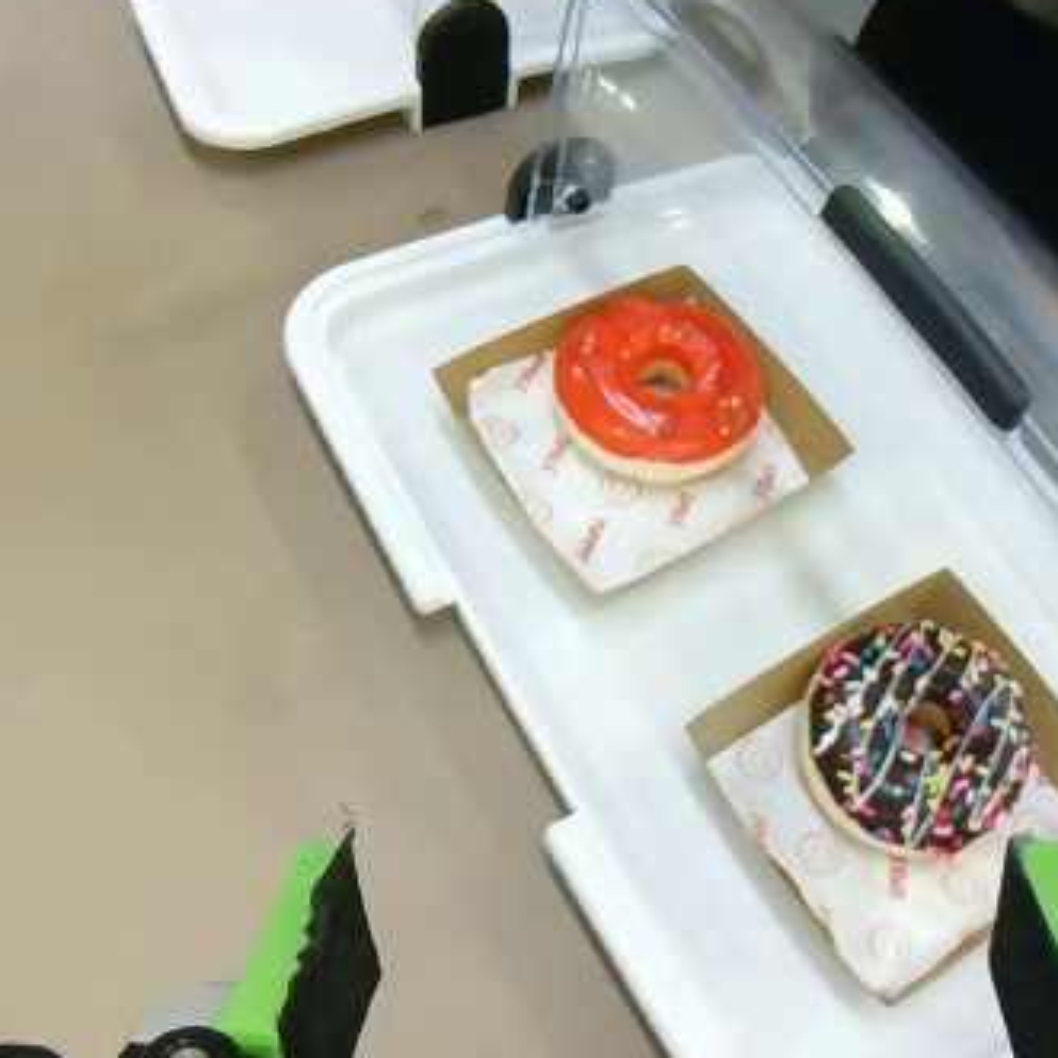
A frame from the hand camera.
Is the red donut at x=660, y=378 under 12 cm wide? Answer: Yes.
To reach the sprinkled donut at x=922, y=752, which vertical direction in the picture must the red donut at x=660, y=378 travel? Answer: Down.
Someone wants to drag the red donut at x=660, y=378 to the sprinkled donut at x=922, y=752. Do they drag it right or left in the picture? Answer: Right.
